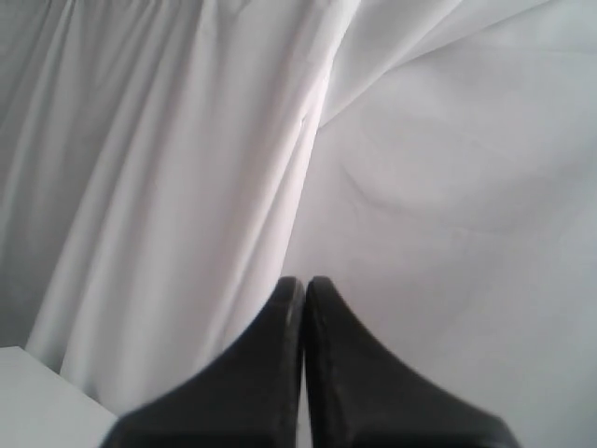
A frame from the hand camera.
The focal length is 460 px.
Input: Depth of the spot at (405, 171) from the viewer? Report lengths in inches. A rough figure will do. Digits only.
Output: 28
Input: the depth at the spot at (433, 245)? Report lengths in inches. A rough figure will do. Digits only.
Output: 26
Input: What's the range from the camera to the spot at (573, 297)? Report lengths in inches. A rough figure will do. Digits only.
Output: 22
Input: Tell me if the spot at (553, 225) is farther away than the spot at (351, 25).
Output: no
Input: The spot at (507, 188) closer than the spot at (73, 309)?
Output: yes
